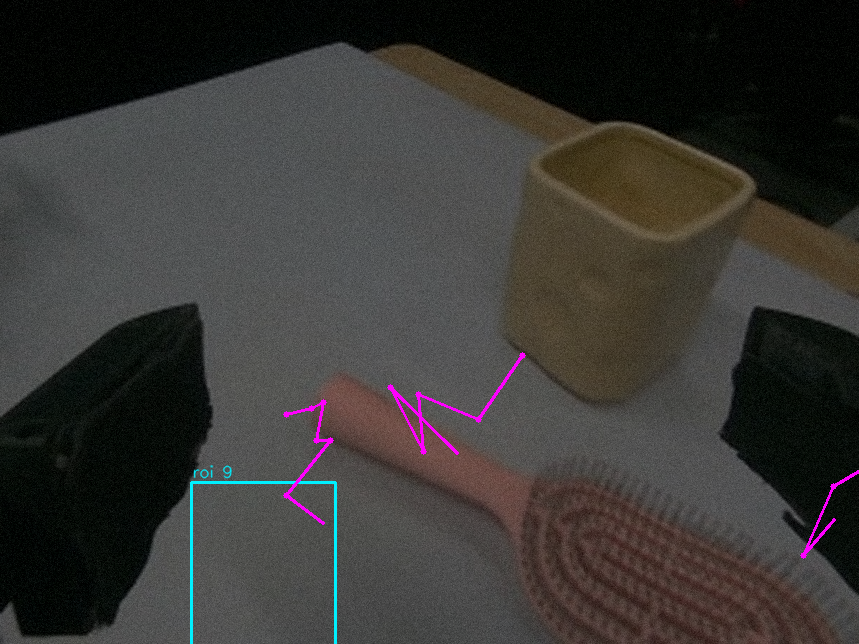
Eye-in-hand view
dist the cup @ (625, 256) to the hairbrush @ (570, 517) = 11.0 cm
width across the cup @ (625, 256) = 10.0 cm
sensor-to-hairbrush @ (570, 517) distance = 25.4 cm
